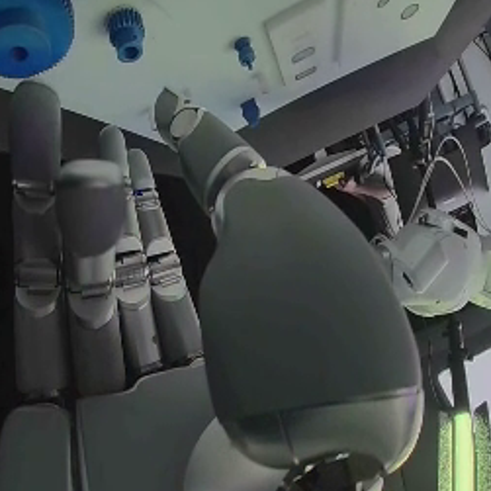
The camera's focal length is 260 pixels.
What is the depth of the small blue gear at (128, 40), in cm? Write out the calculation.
Physical span ≈ 2.6 cm
Edges: (121, 11), (134, 62)
Span in the image = √((134 - 121)² + (62 - 11)²) = 53 px
Distance = focal length × physical span / span in the image = 260 × 2.6 / 53 = 12.8 cm
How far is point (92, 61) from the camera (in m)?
0.16
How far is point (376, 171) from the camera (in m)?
1.38
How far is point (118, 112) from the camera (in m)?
0.23
